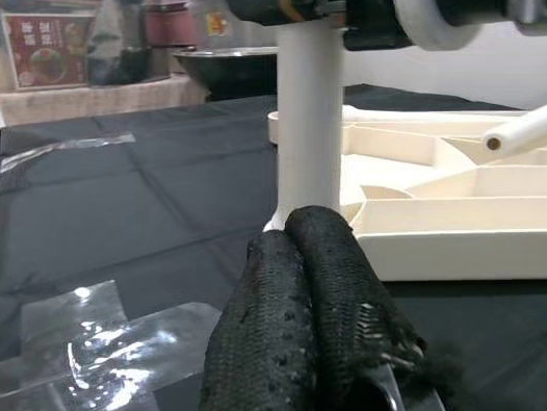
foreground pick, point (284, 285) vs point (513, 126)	point (284, 285)
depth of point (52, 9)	97.7 centimetres
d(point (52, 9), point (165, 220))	89.3 centimetres
